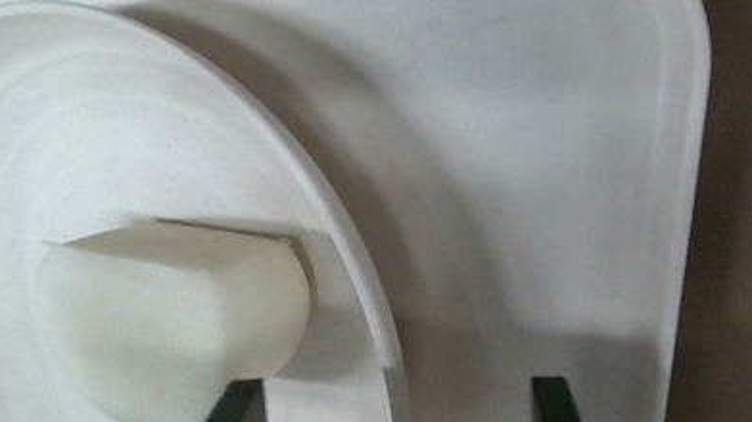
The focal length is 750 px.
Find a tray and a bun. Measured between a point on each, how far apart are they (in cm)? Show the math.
Tray: pixel (595, 119), depth ≈ 15.7 cm
Bun: pixel (173, 321), depth ≈ 16.2 cm
Difference across the image ≈ 10.1 cm
Depth difference = 16.2 - 15.7 = 0.5 cm
Straight-line distance = sqrt(difference across the image^2 + depth difference^2) = sqrt(10.1^2 + 0.5^2) = 10.1 cm
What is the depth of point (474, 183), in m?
0.171
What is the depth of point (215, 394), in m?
0.163
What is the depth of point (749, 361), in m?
0.155
